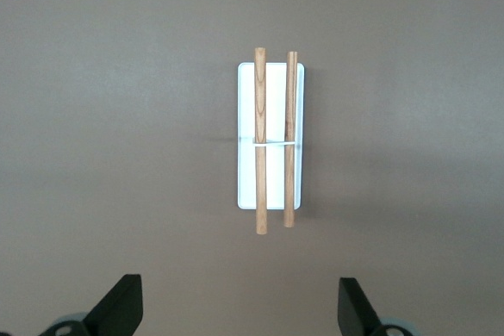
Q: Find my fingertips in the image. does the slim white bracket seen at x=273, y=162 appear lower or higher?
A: Higher.
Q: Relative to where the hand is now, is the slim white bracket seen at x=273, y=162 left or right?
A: Right.
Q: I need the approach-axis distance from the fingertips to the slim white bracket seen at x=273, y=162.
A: 14.5 in.
